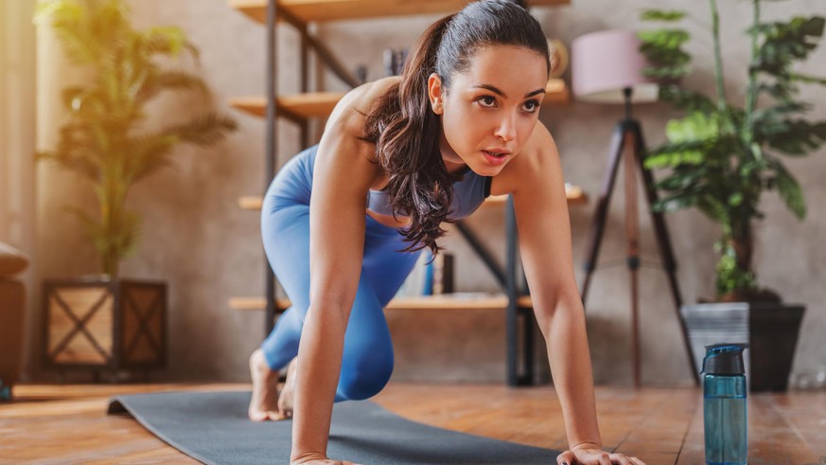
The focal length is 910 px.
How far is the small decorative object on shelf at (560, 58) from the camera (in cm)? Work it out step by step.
Endpoints: (557, 39), (559, 78)
Actual size ≈ 16.6 cm
Apparent size = √((559 - 557)² + (78 - 39)²) = 39 px
Depth = focal length · actual size / apparent size = 910 · 16.6 / 39 = 387.3 cm
